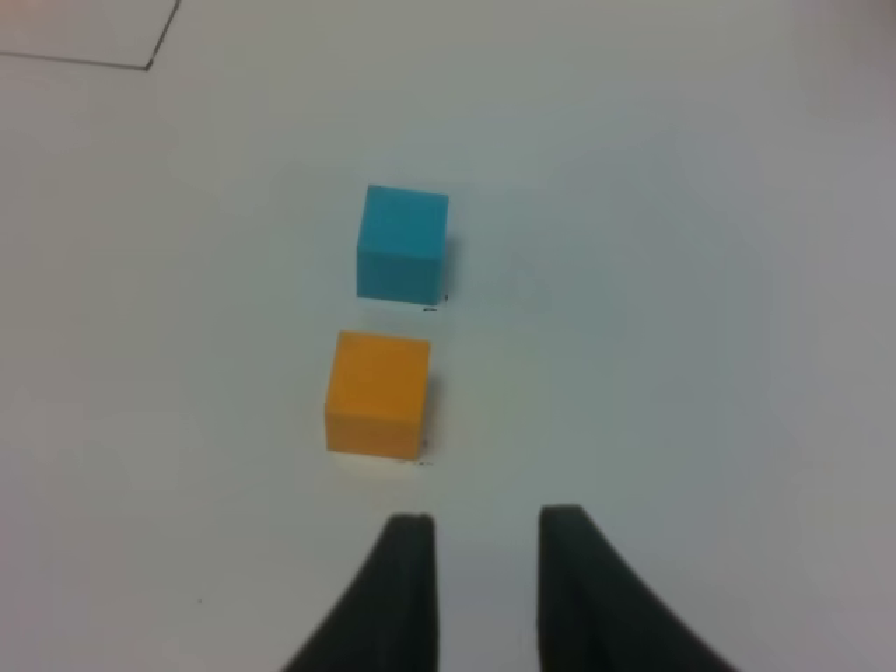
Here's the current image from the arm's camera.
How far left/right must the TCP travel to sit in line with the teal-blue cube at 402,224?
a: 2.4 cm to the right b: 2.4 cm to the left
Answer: b
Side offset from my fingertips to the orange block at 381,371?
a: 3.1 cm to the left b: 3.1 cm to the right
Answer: a
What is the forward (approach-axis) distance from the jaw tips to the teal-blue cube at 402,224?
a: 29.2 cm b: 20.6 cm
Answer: a
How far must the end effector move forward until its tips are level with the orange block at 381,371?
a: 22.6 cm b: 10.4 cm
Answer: a
